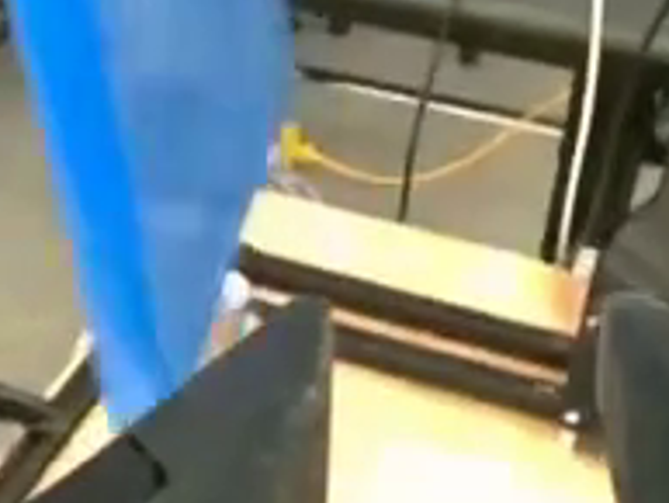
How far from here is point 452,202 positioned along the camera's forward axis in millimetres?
2570

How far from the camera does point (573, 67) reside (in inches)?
40.78

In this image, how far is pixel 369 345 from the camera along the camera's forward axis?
845 mm

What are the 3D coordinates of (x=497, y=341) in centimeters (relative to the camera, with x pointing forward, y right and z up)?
(85.6, 12.2, -6.6)

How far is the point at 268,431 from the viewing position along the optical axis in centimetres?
7.8

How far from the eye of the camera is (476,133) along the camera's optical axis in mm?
2853

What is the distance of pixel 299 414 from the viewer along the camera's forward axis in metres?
0.08

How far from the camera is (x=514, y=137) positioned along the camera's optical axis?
2851mm

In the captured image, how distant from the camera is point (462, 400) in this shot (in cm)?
82.4

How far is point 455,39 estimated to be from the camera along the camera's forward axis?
105.7 cm
